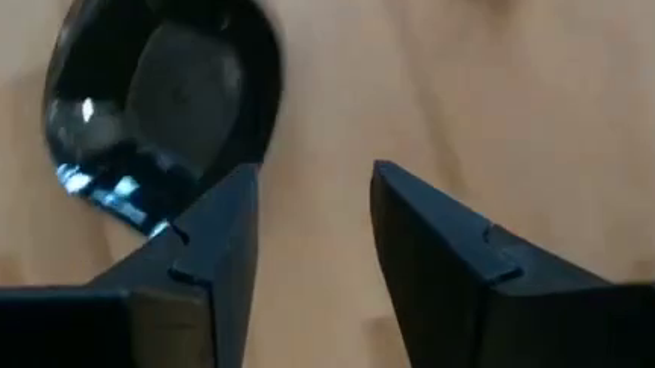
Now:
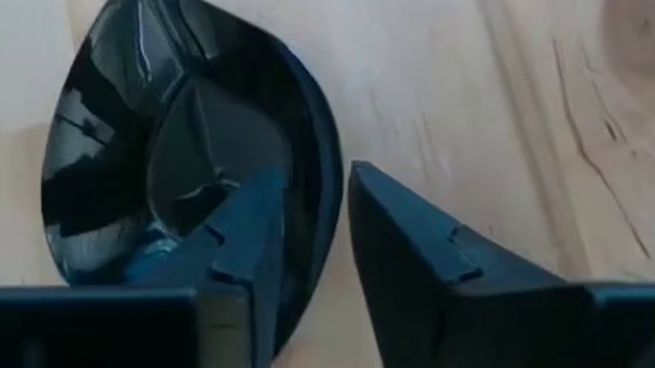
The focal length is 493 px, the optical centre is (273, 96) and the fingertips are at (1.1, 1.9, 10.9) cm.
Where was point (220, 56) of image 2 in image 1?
[187, 3]
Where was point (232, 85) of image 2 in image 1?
[198, 25]
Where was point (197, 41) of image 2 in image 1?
out of view
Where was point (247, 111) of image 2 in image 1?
[209, 44]
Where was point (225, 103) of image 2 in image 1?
[191, 39]
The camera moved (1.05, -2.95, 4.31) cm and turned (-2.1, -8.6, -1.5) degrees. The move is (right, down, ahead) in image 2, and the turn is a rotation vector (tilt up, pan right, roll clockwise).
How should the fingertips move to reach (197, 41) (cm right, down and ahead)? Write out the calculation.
Match in image 1: out of view, so can't triangulate
Estimated depth ≈ 11.9 cm
Right of the camera = (x - centre x) * depth / focal length = (197 - 273) * 11.9 / 493 = -1.8 cm
Down from the camera = (y - centre y) * depth / focal length = (41 - 96) * 11.9 / 493 = -1.3 cm
Offset = (right, down, depth) - fingertips = (-1.8, -1.3, 11.9) - (1.1, 1.9, 10.9) = (-2.9, -3.2, 1.0) cm
Would the fingertips close on that exact spot? no
